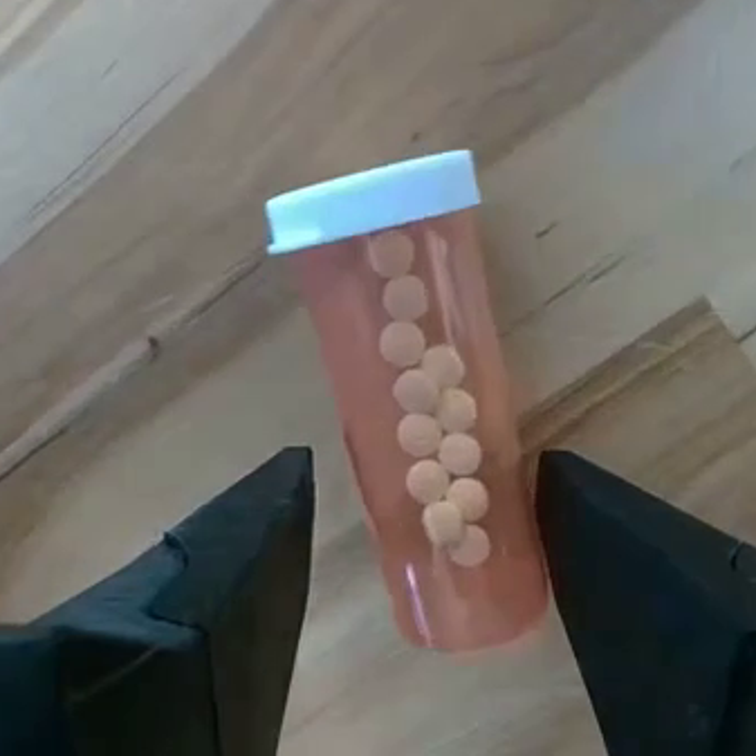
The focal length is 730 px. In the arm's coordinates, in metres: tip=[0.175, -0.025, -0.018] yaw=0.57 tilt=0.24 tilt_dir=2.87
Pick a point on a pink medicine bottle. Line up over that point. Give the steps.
Pink medicine bottle: pixel (425, 418)
Going straight down, the gripper lands at: (442, 484)
Offset right in the image ≈ -0.002 m
Offset up in the image ≈ 0.014 m
Image right, in the arm's axes = (cos(yaw), sin(yaw)) = (cos(0.57), sin(0.57)) = (0.842, 0.540)
Image up, in the arm's axes = (-sin(yaw), cos(yaw)) = (-0.540, 0.842)
Move = offset right · image right + offset up · image up = -0.002 · (0.842, 0.540) + 0.014 · (-0.540, 0.842) = (-0.009, 0.011) m
Target = tip + move = (0.175, -0.025) + (-0.009, 0.011) = (0.166, -0.014) m
Distance to move = √((-0.009)² + 0.011²) = 0.014 m
Lined up before moving (within 0.02 m)? 0.014 < 0.02, so yes
